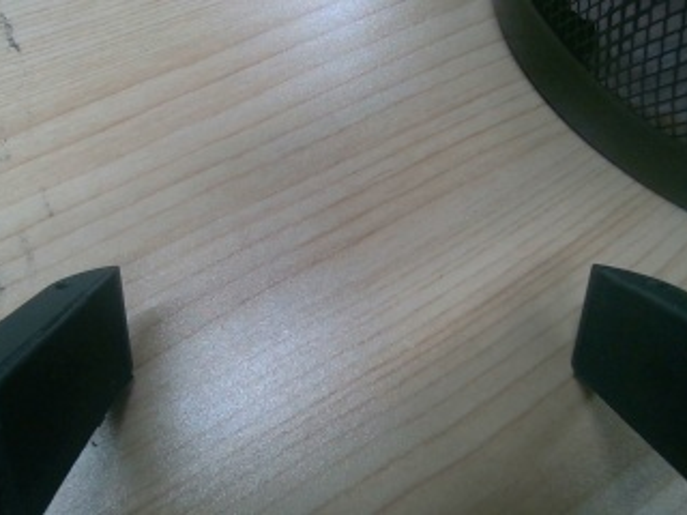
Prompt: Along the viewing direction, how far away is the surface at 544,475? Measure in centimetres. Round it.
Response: 10

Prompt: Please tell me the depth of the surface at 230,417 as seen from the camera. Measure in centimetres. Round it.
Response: 9

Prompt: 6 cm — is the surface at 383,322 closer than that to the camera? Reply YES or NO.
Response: NO

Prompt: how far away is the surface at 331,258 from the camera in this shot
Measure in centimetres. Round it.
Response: 11

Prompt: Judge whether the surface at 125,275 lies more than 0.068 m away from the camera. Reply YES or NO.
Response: YES

